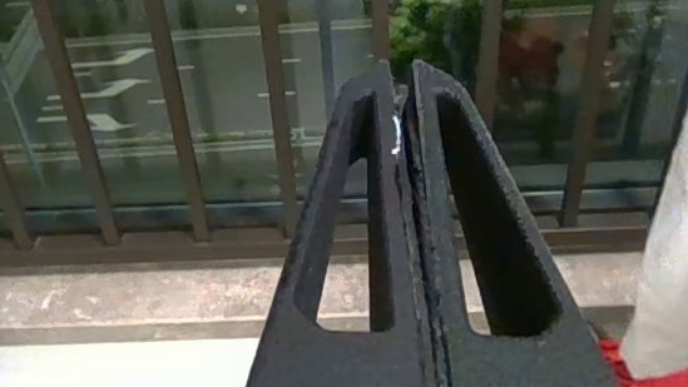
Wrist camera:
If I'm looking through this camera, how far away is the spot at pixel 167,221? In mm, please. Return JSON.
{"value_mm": 1173}
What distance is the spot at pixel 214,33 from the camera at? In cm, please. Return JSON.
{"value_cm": 97}
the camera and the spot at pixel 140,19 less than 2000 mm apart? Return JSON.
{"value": true}
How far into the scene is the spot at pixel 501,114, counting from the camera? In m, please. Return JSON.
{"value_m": 1.06}
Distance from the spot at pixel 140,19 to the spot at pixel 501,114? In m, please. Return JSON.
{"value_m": 0.47}
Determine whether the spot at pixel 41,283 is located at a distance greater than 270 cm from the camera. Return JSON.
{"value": false}
